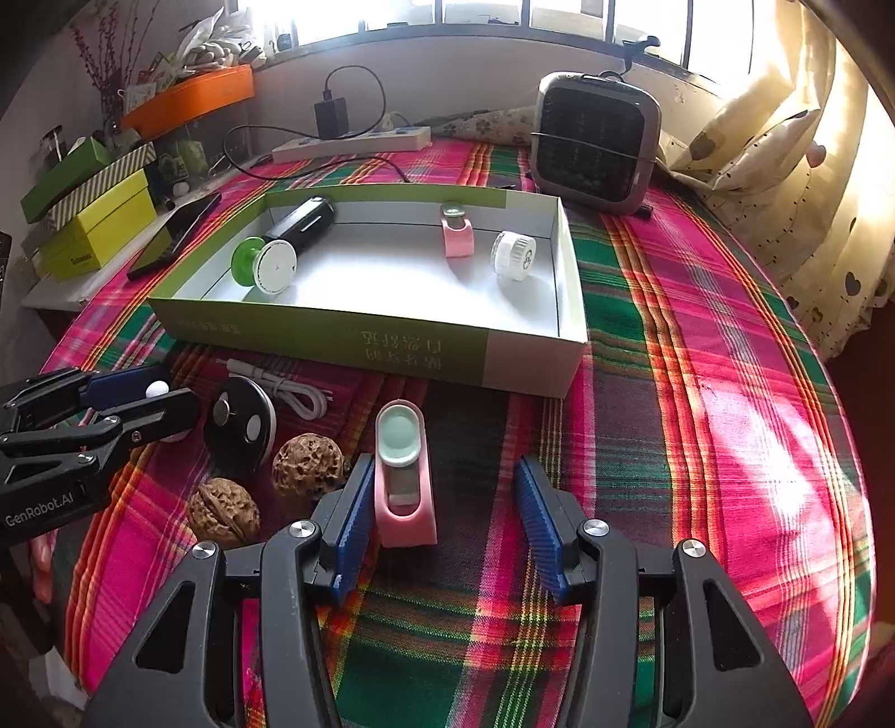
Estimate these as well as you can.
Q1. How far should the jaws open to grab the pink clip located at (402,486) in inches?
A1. The true width of the pink clip located at (402,486) is 0.7in.

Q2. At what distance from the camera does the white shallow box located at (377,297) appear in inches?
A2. Along the camera's viewing axis, the white shallow box located at (377,297) is 7.5in out.

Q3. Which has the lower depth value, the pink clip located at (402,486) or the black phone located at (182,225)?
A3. Of the pink clip located at (402,486) and the black phone located at (182,225), the camera is closer to the pink clip.

